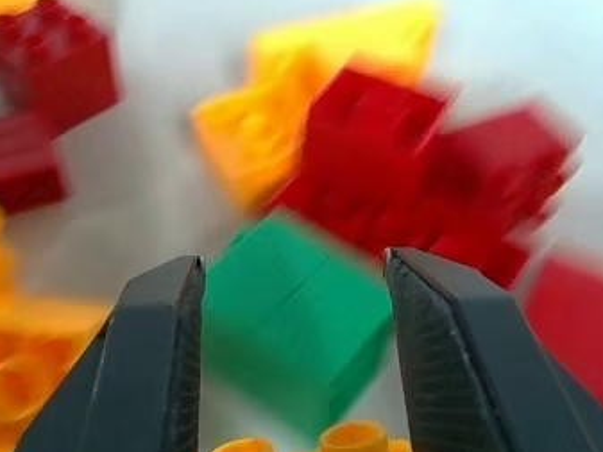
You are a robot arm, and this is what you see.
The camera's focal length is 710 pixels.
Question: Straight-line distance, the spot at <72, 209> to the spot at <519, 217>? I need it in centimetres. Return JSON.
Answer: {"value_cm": 12.4}

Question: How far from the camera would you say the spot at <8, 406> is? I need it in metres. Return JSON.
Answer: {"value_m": 0.142}

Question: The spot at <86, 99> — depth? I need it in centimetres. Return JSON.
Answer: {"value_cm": 21.5}

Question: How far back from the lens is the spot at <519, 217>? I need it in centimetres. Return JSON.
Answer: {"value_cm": 18.9}

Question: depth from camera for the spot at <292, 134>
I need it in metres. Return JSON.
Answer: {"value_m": 0.200}

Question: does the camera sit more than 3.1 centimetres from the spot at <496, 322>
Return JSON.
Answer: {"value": true}

